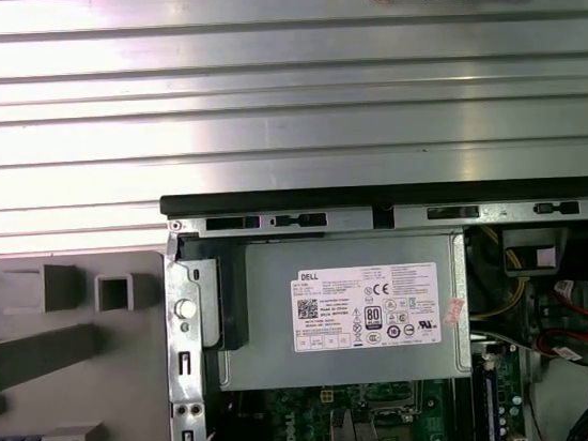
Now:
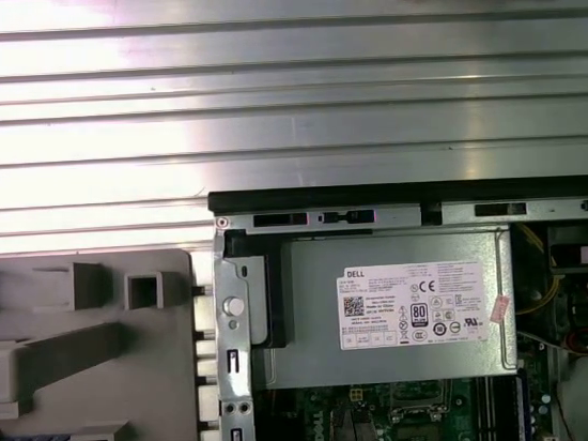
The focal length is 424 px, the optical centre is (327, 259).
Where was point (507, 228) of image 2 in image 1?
[461, 231]
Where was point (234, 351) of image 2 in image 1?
[186, 353]
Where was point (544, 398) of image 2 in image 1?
[515, 400]
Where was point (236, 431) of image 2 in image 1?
[188, 433]
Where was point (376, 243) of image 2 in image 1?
[330, 246]
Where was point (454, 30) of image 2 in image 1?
[428, 32]
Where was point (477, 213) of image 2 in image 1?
[429, 216]
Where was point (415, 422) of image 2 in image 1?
[387, 423]
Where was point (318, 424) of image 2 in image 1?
[289, 425]
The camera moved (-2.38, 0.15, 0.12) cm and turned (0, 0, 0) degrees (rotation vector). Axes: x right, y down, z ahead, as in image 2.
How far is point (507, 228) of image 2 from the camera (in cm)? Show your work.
Match in image 1: (461, 231)
Lens distortion: small
Corrected for the turn = (461, 231) rotated by (0, 0, 0) degrees = (461, 231)
Disparity in x = 461 − 507 = -46 px
Pixels from centre = 461 − 327 = 134 px
Depth = (focal length × move right − pixels from centre × move ahead) ÷ disparity = (424 × (-2.38) − 134 × 0.12) ÷ (-46) = (-1009.12 − 16.08) ÷ (-46) = -1025.2 ÷ (-46) = 22.3 cm
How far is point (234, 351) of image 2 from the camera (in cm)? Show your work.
Match in image 1: (186, 353)
Lens distortion: small
Corrected for the turn = (186, 353) rotated by (0, 0, 0) degrees = (186, 353)
Disparity in x = 186 − 234 = -48 px
Pixels from centre = 186 − 327 = -141 px
Depth = (focal length × move right − pixels from centre × move ahead) ÷ disparity = (424 × (-2.38) − (-141) × 0.12) ÷ (-48) = (-1009.12 − (-16.92)) ÷ (-48) = -992.2 ÷ (-48) = 20.7 cm
